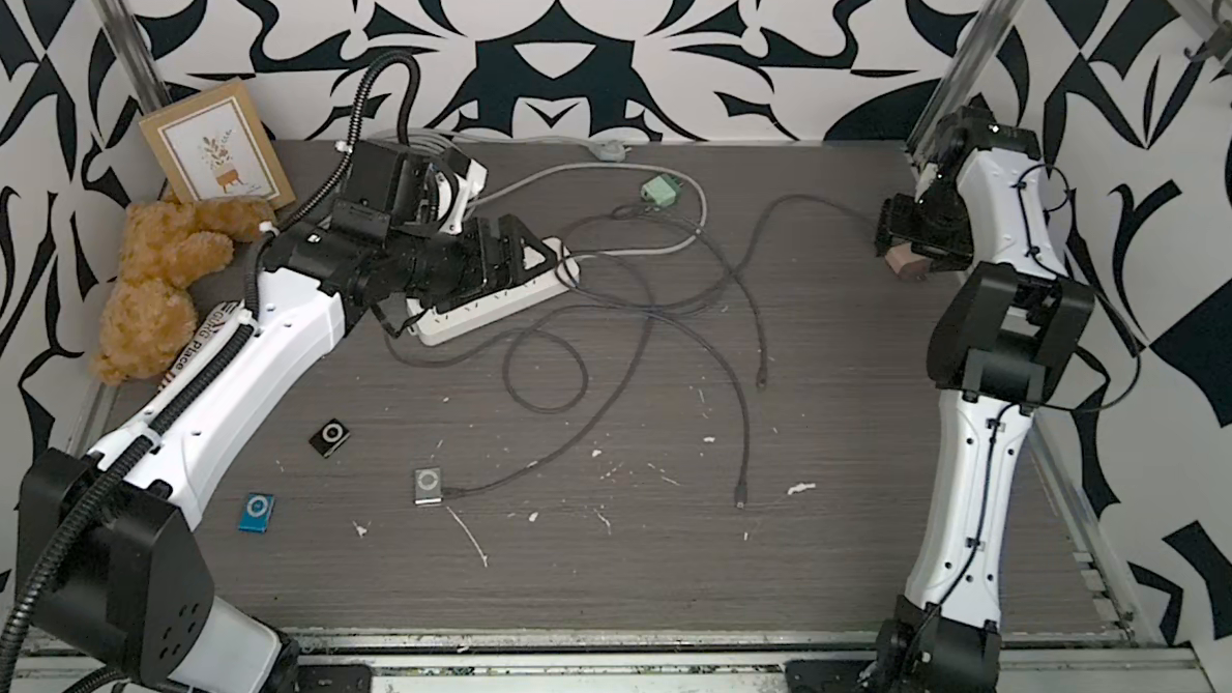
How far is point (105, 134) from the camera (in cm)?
106.8
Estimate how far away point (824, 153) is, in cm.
125.1
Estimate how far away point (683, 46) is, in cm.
112.8
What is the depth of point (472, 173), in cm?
75.8
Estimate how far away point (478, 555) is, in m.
0.85
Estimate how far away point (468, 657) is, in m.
0.79
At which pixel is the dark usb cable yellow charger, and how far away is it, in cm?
(657, 312), 103.0 cm
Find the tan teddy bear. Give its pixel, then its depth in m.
(169, 247), 0.990 m
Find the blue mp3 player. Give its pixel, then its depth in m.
(257, 510), 0.865 m
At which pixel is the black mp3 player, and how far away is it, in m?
(331, 435), 0.921 m
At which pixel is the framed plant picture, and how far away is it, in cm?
(212, 145), 107.0 cm
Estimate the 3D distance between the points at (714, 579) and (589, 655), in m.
0.15
